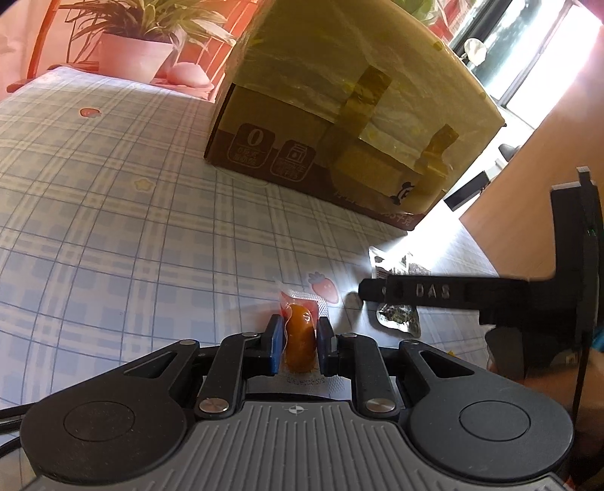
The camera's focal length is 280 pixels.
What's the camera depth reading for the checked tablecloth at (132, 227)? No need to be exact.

roughly 16 cm

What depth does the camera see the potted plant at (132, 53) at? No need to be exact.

roughly 33 cm

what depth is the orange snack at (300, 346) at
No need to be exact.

roughly 14 cm

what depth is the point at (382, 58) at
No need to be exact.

roughly 19 cm

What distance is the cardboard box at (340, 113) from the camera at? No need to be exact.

roughly 23 cm

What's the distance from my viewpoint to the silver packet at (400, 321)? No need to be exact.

roughly 23 cm

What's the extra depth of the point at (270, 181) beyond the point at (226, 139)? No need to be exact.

roughly 4 cm

